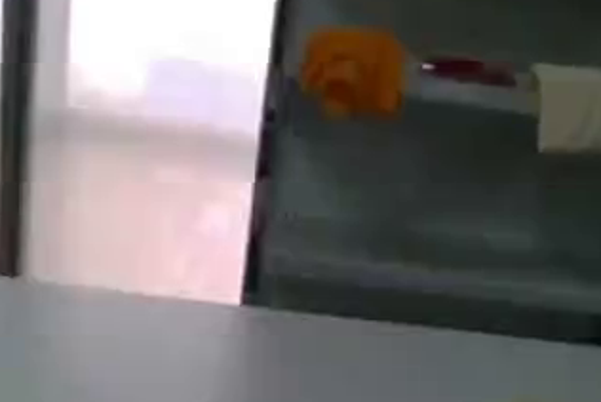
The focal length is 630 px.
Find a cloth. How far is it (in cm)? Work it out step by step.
Pixel: (588, 96)
Opposite edges: (586, 67), (586, 151)
Span in the image = 151 - 67 = 84 px
Physical span ≈ 15.3 cm
Depth = focal length × physical span / span in the image = 630 × 15.3 / 84 = 114.8 cm
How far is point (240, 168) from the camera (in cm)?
170.4
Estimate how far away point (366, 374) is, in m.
0.520
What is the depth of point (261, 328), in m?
0.596
